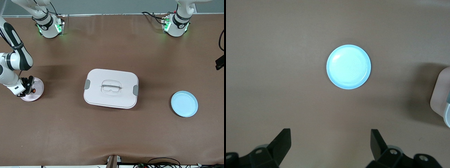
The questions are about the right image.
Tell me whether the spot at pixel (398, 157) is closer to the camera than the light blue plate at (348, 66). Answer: Yep.
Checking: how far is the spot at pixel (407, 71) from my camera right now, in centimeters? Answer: Its depth is about 56.7 centimeters.
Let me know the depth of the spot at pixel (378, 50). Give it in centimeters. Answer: Maybe 56.3 centimeters.
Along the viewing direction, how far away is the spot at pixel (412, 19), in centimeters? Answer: 53.4 centimeters, roughly.
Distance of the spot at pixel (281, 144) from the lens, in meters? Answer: Looks like 0.127 meters.
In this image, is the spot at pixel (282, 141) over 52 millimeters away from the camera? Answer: Yep.
